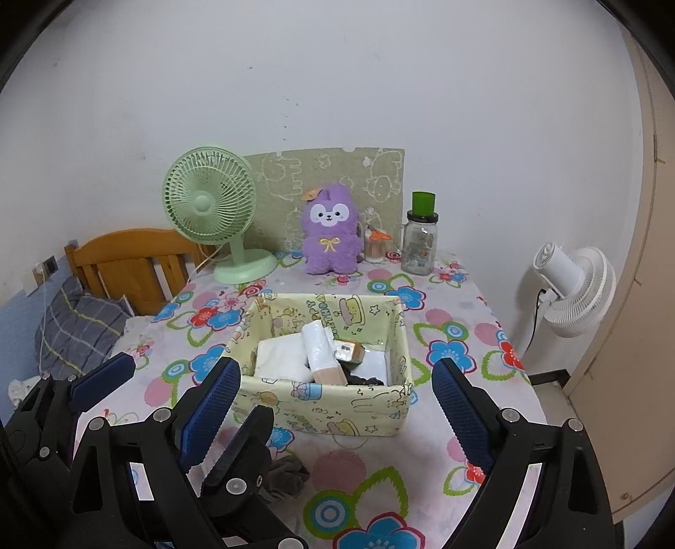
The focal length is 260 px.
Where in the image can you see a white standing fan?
(573,291)

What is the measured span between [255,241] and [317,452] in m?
0.615

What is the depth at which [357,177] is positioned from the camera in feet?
2.020

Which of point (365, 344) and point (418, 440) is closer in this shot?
point (418, 440)

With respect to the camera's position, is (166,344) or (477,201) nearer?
(166,344)

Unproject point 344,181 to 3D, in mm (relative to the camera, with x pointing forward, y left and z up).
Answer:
(624, -24, 274)

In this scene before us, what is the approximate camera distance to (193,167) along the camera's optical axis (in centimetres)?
41.0

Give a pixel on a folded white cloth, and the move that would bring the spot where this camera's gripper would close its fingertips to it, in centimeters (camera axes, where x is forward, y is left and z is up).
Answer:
(280,360), offset (14.7, 6.2, -4.2)

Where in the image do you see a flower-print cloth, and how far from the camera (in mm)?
(459, 330), 410 mm

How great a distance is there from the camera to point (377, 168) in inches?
23.58

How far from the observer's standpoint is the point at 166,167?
611 millimetres

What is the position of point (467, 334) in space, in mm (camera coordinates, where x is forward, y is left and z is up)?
(398, -224, -77)

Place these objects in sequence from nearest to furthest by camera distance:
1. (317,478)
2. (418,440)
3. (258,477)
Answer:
(258,477) → (317,478) → (418,440)

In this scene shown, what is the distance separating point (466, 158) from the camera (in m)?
0.555

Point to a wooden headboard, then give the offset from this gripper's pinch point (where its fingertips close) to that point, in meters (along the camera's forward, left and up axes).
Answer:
[126,257], offset (0.619, 0.797, 0.157)

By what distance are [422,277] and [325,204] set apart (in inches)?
11.07

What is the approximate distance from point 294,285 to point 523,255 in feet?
2.306

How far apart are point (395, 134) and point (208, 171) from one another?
0.442 m

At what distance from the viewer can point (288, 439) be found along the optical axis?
0.263 meters

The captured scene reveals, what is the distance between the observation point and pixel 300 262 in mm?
666

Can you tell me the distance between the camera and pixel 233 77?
47.7 cm

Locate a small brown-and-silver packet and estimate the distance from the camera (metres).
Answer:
(349, 351), 0.293 metres

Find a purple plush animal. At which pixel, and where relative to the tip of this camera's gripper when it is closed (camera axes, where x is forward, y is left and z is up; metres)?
(331,232), offset (0.444, 0.009, 0.163)
